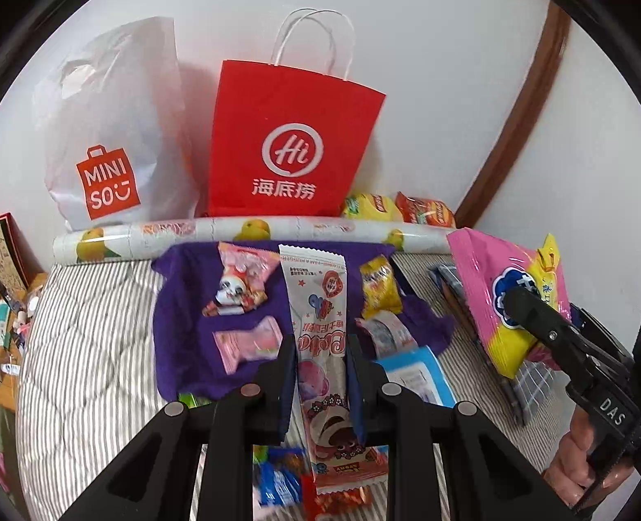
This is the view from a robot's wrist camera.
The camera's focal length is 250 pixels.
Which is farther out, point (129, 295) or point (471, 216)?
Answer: point (471, 216)
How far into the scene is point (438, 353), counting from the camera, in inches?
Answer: 11.3 inches
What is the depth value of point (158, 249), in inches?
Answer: 11.5 inches
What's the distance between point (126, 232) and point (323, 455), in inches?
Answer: 13.5 inches
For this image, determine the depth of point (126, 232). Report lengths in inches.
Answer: 10.5 inches
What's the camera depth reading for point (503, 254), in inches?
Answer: 4.7 inches
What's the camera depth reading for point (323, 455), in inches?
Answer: 3.3 inches
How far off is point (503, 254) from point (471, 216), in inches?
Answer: 26.6 inches
